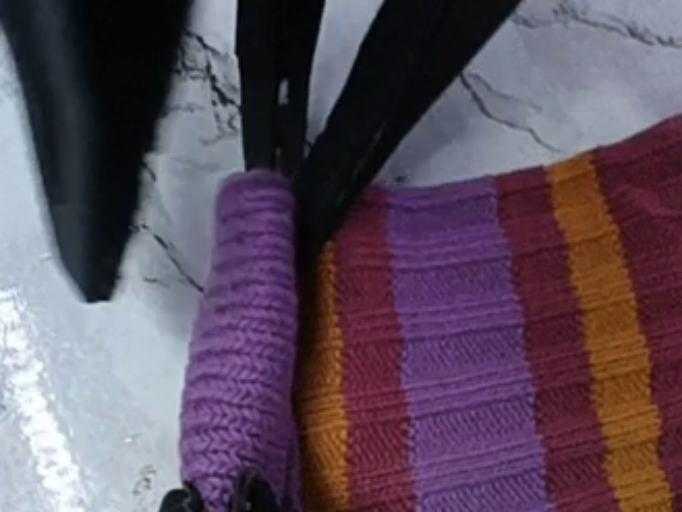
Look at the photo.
true distance the spot at pixel [523, 316] to the spot at pixel [409, 17]: 0.054 metres
the spot at pixel [680, 144] camera distance: 0.134 metres
camera range to the spot at pixel [409, 17]: 0.100 metres
